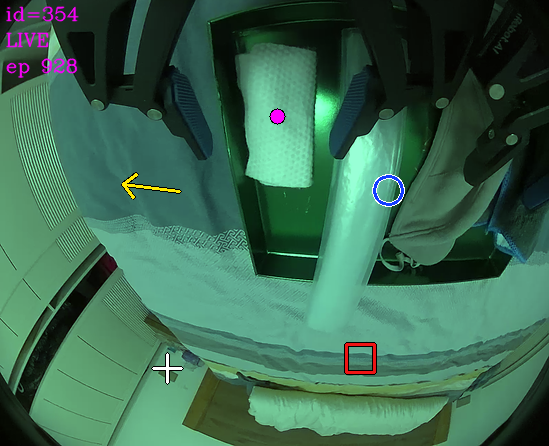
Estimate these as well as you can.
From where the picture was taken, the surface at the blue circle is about one hundred thirty-five millimetres away.
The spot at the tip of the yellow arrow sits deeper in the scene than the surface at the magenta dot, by one hundred fifteen millimetres.
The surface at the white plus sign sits one thousand one hundred sixty-four millimetres from the camera.
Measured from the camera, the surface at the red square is three hundred eighty-two millimetres away.
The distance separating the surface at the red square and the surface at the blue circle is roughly four hundred fifty-seven millimetres.
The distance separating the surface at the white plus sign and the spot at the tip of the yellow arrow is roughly one thousand six hundred fifty-two millimetres.
